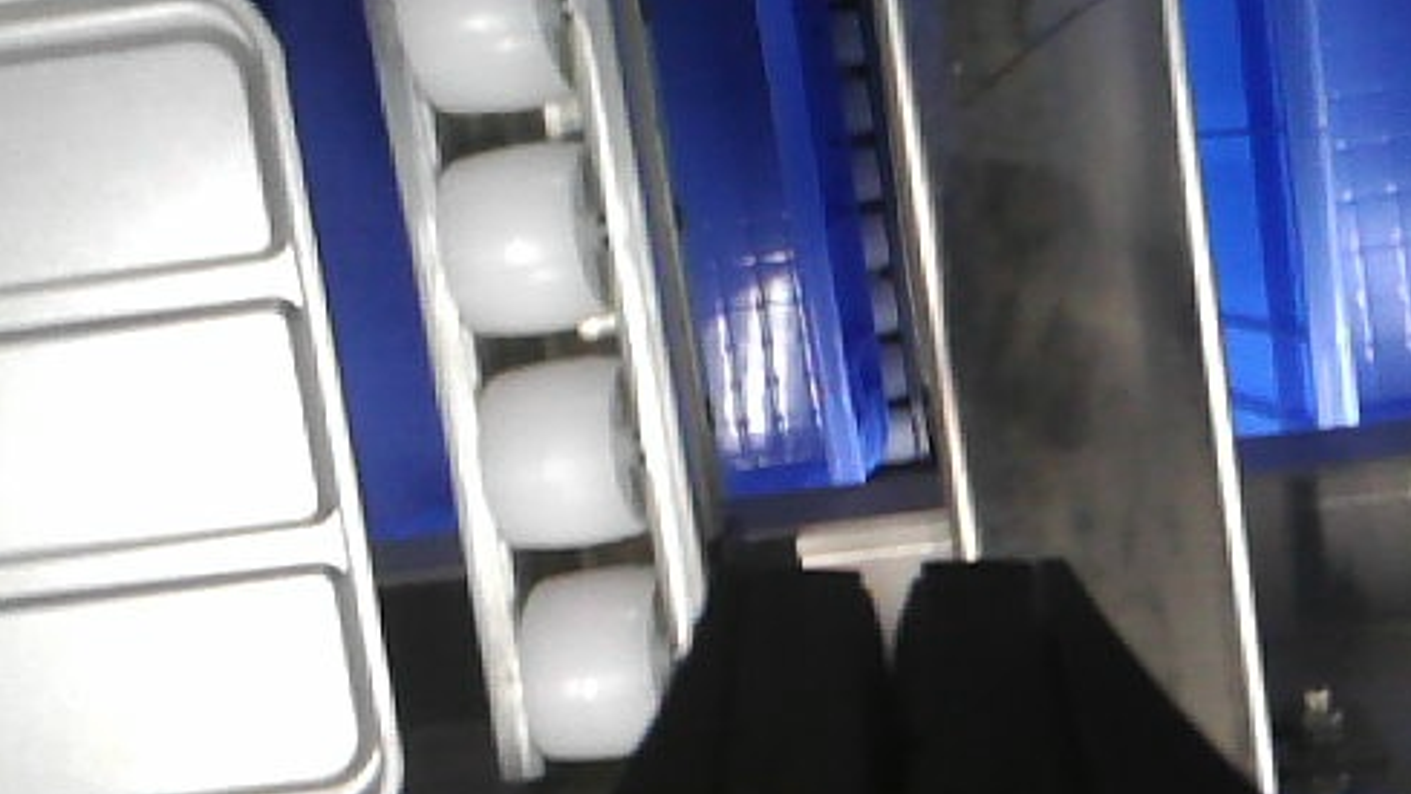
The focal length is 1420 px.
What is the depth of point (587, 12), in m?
0.220
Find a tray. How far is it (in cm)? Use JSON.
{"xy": [125, 437], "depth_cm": 22.9}
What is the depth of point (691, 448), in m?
0.232
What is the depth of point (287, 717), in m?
0.230
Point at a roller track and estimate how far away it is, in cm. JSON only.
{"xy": [515, 235], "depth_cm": 22.0}
